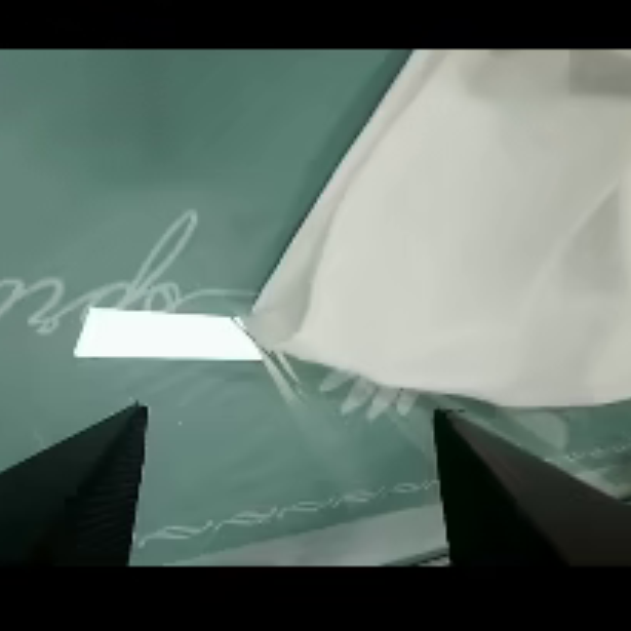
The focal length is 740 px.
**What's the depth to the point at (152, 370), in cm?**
Depth: 23.8 cm.

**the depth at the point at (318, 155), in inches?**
That's 9.0 in.

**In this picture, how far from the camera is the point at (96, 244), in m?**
Estimated at 0.201 m.

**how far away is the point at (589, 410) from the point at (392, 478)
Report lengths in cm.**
About 17.3 cm apart.

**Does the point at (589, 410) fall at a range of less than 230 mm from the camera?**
Nope.

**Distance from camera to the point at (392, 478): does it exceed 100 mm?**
Yep.

